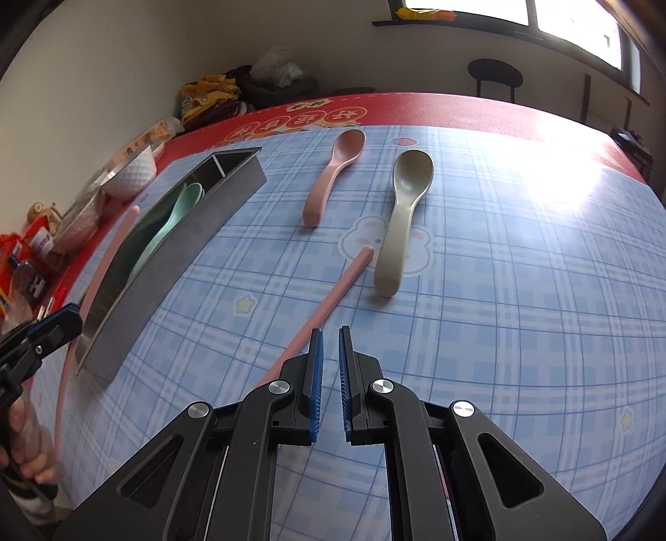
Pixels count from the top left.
The point at (375, 259) is how far from the camera?
[1] 2 cm
[2] 9 cm
[3] 17 cm
[4] 5 cm
3

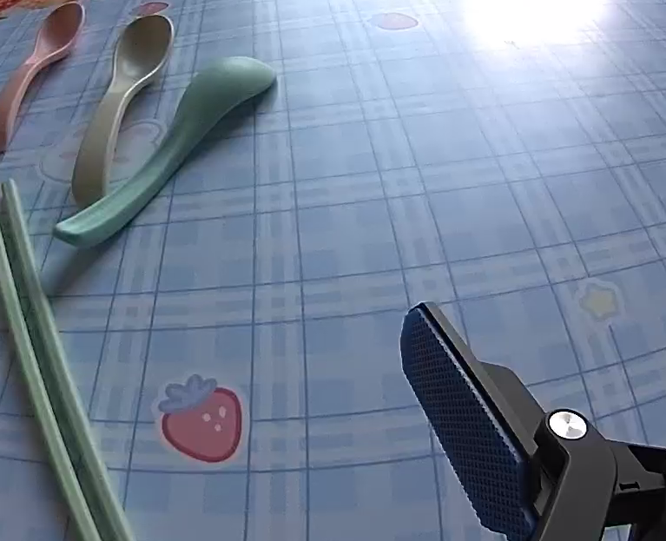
The point at (196, 296) is how far from the camera?
[1] 30 cm
[2] 18 cm
[3] 85 cm
[4] 51 cm
2

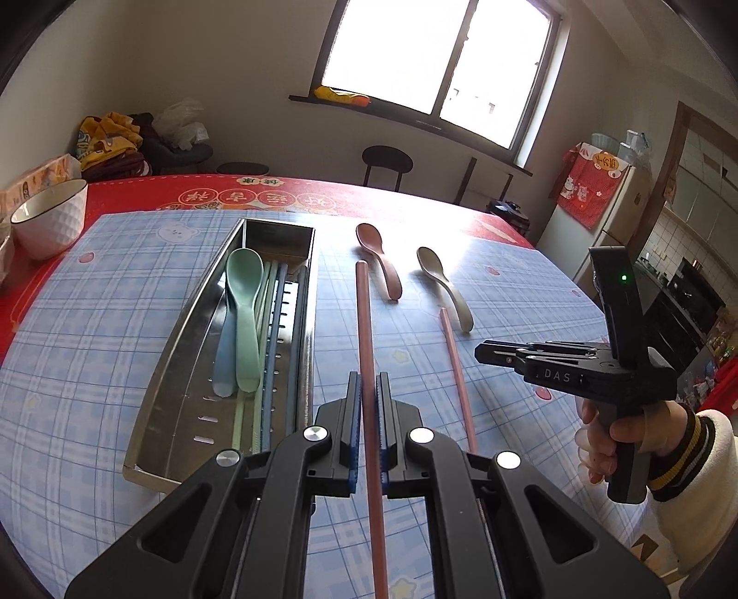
The point at (294, 252) is how far from the camera?
[1] 32 cm
[2] 15 cm
[3] 22 cm
1

